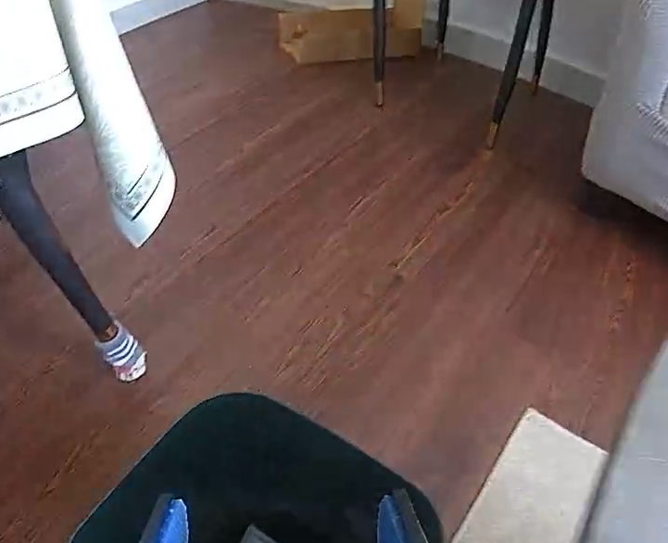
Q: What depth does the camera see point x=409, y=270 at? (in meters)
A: 0.947m
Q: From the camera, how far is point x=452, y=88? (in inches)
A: 58.1in
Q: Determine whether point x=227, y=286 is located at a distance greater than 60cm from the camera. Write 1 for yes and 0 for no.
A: 1
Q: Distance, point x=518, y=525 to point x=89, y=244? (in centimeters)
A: 84.6cm
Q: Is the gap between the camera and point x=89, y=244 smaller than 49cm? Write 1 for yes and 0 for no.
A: 0
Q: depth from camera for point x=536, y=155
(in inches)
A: 49.4in
